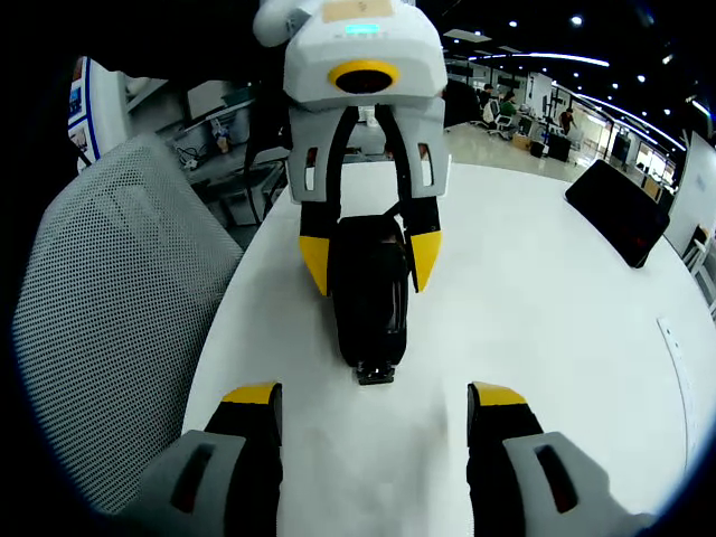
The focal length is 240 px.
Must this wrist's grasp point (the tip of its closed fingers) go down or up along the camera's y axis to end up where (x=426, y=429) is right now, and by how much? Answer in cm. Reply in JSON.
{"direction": "down", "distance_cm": 3.9}

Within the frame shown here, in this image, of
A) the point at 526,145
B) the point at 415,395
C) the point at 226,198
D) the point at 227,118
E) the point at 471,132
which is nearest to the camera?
the point at 415,395

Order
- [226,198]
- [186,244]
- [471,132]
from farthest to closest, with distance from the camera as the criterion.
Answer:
[471,132] → [226,198] → [186,244]

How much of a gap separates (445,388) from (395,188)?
1.013ft

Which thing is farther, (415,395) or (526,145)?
(526,145)

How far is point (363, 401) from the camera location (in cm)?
14.5

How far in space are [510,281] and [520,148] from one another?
4667 mm

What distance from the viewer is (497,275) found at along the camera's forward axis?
0.221m

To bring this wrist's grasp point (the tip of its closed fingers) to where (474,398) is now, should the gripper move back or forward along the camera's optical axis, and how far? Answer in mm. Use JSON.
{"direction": "back", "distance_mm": 39}

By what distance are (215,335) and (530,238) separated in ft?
1.266

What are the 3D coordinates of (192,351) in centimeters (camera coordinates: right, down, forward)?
(-17.2, 7.6, 17.9)

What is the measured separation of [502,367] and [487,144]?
4.182 metres

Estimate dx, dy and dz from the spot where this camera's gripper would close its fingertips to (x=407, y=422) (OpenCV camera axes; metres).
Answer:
(0.023, 0.035, 0.007)

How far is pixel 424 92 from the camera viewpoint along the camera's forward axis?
86mm

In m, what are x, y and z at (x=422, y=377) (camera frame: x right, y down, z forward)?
(0.039, 0.073, 0.155)

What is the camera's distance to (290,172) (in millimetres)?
130

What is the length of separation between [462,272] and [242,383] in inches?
8.83

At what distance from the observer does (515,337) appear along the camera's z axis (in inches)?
6.68

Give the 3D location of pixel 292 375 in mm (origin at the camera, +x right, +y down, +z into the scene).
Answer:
(-55, 75, 159)

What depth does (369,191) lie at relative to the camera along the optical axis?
14.01 inches

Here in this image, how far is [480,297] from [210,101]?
354.5cm

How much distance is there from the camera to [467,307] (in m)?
0.196

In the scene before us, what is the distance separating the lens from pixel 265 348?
0.176 meters

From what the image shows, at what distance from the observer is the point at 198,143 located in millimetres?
942

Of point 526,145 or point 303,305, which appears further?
point 526,145

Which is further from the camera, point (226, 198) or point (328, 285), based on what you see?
point (226, 198)

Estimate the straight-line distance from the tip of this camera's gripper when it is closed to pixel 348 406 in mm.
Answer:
36
